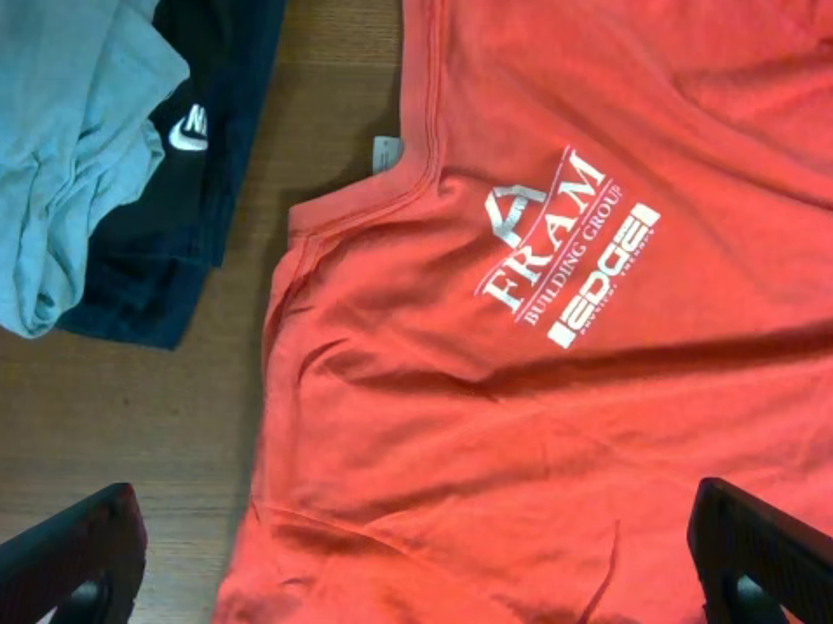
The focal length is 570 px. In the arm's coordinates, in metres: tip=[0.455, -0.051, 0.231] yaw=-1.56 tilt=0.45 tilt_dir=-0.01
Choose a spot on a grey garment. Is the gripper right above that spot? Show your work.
Grey garment: pixel (14, 82)
Going straight down, the gripper lands at: (413, 368)
Error right in the image ~ -0.174 m
Error up in the image ~ 0.129 m
Image right, in the arm's axes = (cos(yaw), sin(yaw)) = (cos(-1.56), sin(-1.56)) = (0.011, -1.000)
Image up, in the arm's axes = (-sin(yaw), cos(yaw)) = (1.000, 0.011)
Move = error right * image right + error up * image up = -0.174 * (0.011, -1.000) + 0.129 * (1.000, 0.011) = (0.127, 0.175) m
New position = tip + move = (0.455, -0.051) + (0.127, 0.175) = (0.582, 0.124) m
Distance to move = sqrt(0.127**2 + 0.175**2) = 0.216 m
Lined up (within 0.02 m)? 0.216 >= 0.02, so no
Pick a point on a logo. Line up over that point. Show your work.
Logo: pixel (189, 129)
Going straight down, the gripper lands at: (413, 368)
Error right in the image ~ -0.115 m
Error up in the image ~ 0.122 m
Image right, in the arm's axes = (cos(yaw), sin(yaw)) = (cos(-1.56), sin(-1.56)) = (0.011, -1.000)
Image up, in the arm's axes = (-sin(yaw), cos(yaw)) = (1.000, 0.011)
Move = error right * image right + error up * image up = -0.115 * (0.011, -1.000) + 0.122 * (1.000, 0.011) = (0.121, 0.116) m
New position = tip + move = (0.455, -0.051) + (0.121, 0.116) = (0.576, 0.065) m
Distance to move = sqrt(0.121**2 + 0.116**2) = 0.168 m
Lined up before moving (within 0.02 m)? 0.168 >= 0.02, so no
